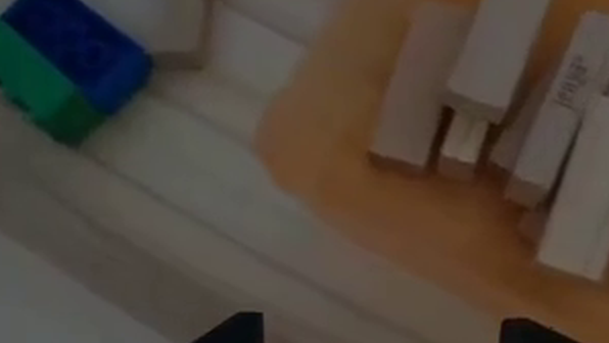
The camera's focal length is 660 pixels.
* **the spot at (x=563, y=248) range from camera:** 9 inches
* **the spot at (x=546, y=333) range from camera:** 4 inches
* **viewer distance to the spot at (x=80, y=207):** 12 inches
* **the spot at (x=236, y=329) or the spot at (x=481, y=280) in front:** The spot at (x=236, y=329)
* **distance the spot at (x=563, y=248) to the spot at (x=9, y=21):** 10 inches
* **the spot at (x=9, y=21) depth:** 12 inches
